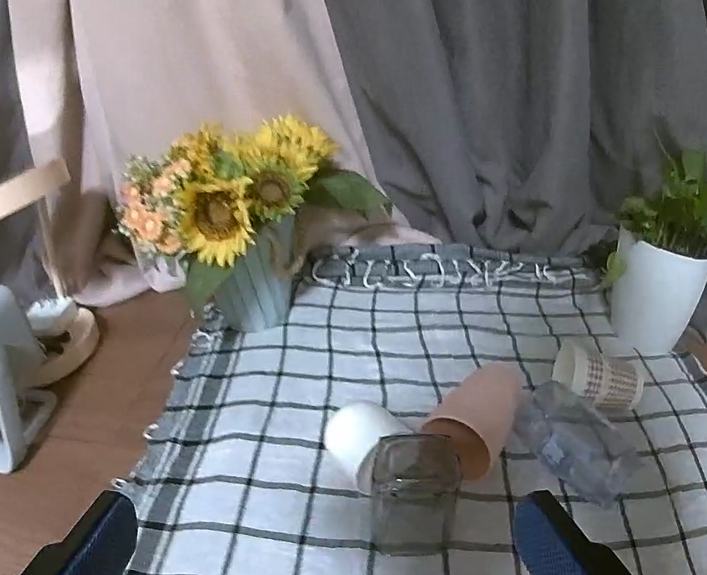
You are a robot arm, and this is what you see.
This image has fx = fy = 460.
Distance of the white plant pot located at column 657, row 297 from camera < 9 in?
no
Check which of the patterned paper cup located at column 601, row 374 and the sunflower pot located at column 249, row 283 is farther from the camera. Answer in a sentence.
Comparing the patterned paper cup located at column 601, row 374 with the sunflower pot located at column 249, row 283, the object at greater depth is the sunflower pot.
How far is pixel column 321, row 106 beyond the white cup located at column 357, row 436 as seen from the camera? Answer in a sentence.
Seen from the camera, pixel column 321, row 106 lies further off than the white cup located at column 357, row 436 by about 9.5 in.
